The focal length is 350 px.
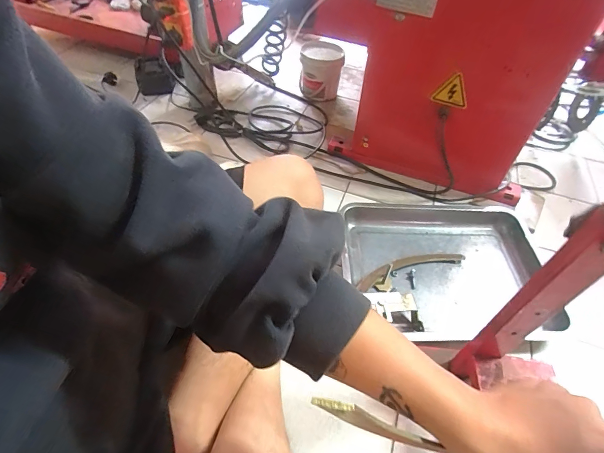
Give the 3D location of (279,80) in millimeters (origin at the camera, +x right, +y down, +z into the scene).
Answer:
(-61, -425, 1012)

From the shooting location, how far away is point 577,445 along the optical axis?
0.220m

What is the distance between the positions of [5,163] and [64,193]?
3.0cm

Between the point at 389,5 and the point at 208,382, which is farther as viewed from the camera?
the point at 389,5

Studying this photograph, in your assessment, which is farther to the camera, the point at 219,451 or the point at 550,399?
the point at 219,451

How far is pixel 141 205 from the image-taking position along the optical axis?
0.732 feet

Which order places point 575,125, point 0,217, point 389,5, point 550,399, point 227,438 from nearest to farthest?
point 0,217 < point 550,399 < point 227,438 < point 389,5 < point 575,125

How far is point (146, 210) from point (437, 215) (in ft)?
2.005

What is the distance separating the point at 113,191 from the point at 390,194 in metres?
0.663

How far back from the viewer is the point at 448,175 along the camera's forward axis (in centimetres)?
80.0

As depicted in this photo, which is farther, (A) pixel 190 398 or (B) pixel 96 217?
(A) pixel 190 398

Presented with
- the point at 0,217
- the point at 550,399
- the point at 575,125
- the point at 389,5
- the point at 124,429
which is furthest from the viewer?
the point at 575,125

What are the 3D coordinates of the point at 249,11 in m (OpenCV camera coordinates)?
(-0.196, -0.821, 1.338)

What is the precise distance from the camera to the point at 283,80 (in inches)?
39.69

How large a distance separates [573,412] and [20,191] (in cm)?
39.0

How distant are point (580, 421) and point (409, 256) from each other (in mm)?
453

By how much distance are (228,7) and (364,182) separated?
0.696 m

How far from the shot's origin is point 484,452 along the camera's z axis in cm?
22.1

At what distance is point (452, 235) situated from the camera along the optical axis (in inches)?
27.72

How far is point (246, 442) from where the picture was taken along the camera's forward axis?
38.5 cm

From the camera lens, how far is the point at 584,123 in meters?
0.884

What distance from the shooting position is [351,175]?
821 mm

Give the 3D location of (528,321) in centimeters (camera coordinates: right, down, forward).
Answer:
(24.8, 10.3, 36.1)
